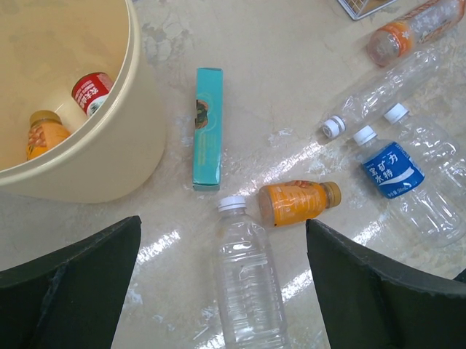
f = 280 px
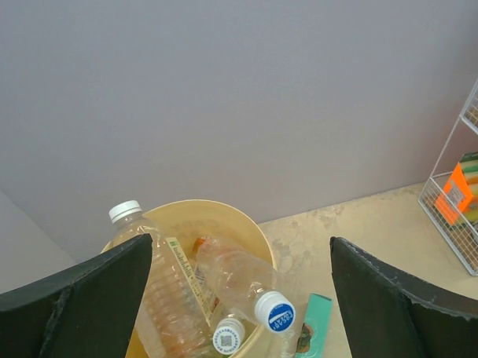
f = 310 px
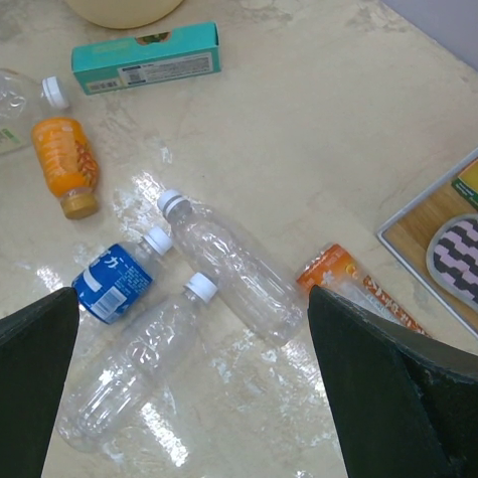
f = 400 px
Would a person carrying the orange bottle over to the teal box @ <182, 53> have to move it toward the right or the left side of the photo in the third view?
right

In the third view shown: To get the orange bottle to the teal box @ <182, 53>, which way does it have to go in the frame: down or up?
up

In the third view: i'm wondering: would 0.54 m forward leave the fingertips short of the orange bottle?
nope

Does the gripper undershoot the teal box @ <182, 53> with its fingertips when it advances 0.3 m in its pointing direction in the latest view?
yep

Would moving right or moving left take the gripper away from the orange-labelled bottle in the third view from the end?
left

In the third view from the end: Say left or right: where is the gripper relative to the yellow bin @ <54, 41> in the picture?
right

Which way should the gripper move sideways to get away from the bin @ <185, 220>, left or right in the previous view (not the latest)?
right

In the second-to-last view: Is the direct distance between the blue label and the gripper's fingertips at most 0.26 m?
yep

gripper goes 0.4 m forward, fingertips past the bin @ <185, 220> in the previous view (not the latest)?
yep

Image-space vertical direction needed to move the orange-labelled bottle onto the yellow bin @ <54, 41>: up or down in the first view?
up

